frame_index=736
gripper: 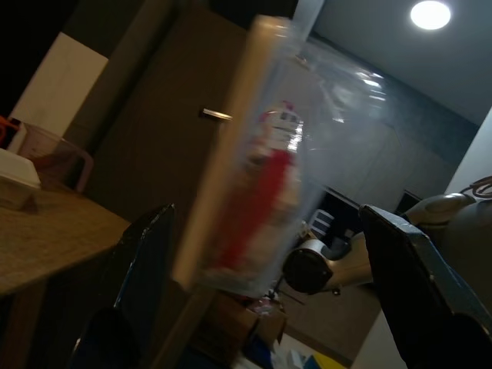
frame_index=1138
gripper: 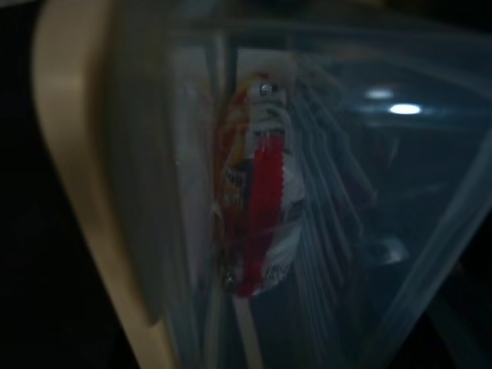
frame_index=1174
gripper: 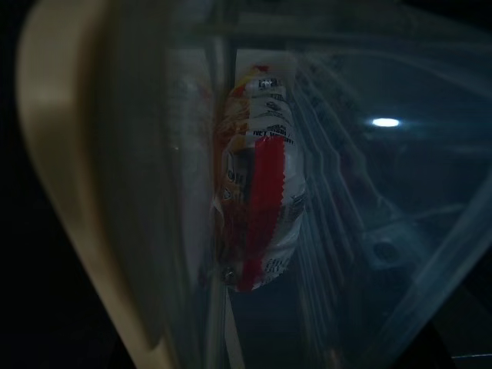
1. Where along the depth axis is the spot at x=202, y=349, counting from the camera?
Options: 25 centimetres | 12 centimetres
12 centimetres
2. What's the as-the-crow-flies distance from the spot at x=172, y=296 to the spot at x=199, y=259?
2 centimetres
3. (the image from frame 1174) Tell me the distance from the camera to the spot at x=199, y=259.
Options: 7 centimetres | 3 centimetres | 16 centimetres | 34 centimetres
16 centimetres
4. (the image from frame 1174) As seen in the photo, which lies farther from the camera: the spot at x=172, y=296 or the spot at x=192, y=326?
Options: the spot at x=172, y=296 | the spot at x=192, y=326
the spot at x=172, y=296
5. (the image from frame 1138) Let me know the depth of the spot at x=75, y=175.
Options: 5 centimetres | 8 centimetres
8 centimetres
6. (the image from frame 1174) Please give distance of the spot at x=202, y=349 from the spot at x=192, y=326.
1 centimetre
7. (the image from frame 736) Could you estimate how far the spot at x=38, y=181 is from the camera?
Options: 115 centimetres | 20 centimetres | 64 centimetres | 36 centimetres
64 centimetres
